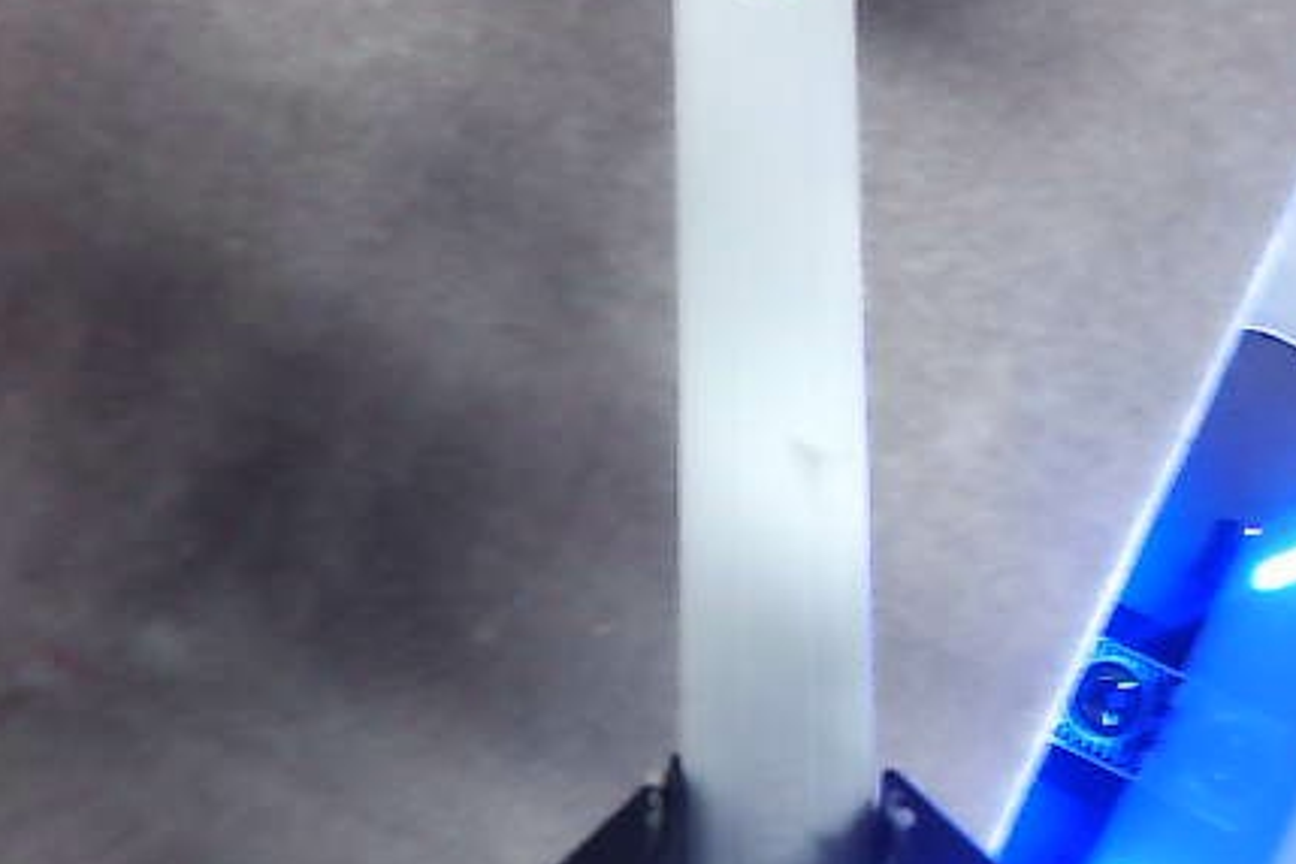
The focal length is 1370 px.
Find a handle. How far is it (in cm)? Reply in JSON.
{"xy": [771, 575], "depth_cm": 11.7}
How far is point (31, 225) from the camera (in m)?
0.224
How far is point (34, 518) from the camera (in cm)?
22.0
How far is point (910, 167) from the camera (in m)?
0.229
